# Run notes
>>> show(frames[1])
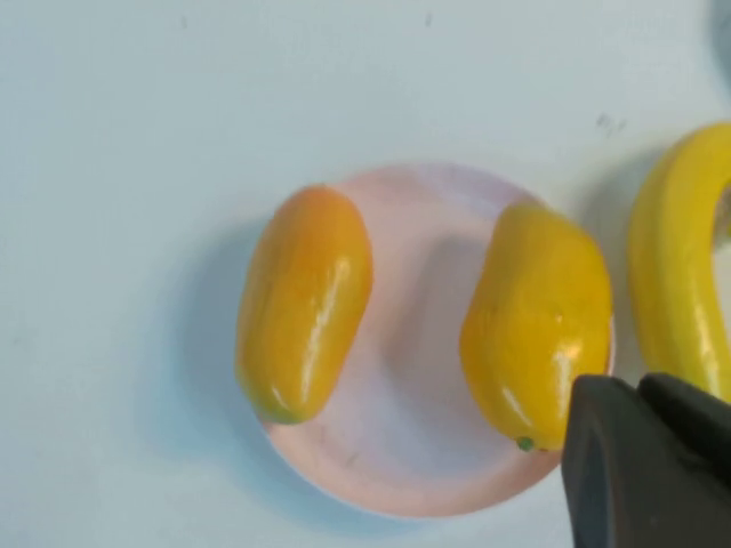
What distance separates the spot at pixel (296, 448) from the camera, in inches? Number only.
13.1
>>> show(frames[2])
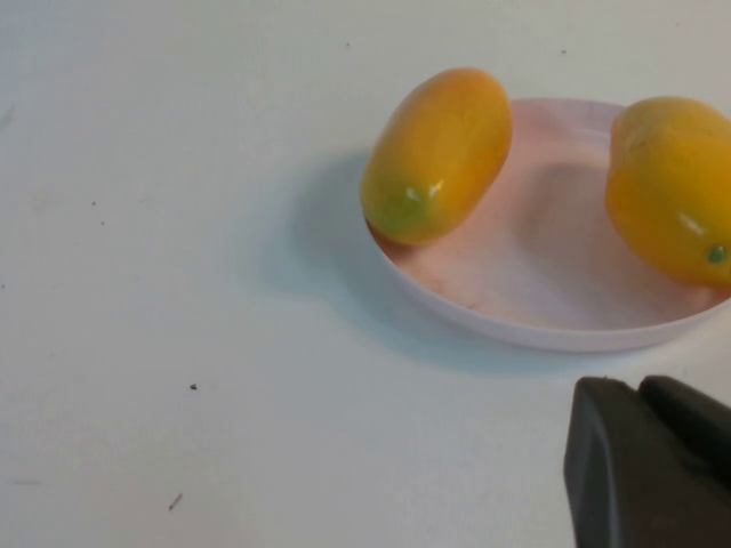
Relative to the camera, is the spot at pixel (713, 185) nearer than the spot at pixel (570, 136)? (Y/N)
Y
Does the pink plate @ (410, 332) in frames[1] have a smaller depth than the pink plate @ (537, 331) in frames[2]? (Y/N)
N
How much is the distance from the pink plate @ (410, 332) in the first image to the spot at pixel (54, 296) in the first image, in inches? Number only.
7.9
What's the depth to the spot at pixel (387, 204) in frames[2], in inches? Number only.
11.2
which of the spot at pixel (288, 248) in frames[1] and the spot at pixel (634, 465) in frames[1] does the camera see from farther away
spot at pixel (288, 248) in frames[1]
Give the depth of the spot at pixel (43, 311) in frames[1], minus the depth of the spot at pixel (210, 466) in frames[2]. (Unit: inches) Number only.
5.2
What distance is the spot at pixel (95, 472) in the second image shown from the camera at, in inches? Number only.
10.1
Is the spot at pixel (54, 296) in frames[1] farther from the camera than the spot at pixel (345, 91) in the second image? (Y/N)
N
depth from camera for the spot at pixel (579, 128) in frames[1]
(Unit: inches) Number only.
15.1
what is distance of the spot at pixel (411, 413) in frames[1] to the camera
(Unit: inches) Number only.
13.4
